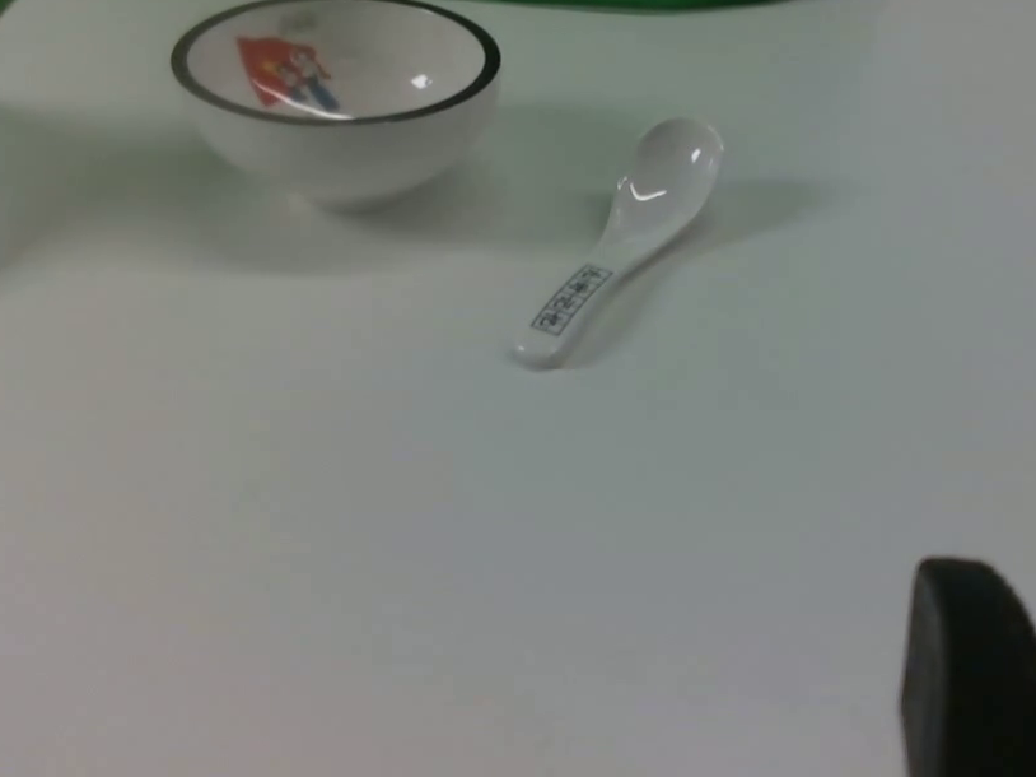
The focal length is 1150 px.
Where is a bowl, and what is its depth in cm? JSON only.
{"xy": [339, 84], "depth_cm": 45.1}
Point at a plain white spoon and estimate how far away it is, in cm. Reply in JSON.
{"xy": [662, 192], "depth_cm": 43.4}
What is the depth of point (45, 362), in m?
0.346
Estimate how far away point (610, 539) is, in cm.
31.0
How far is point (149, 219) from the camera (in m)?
0.414
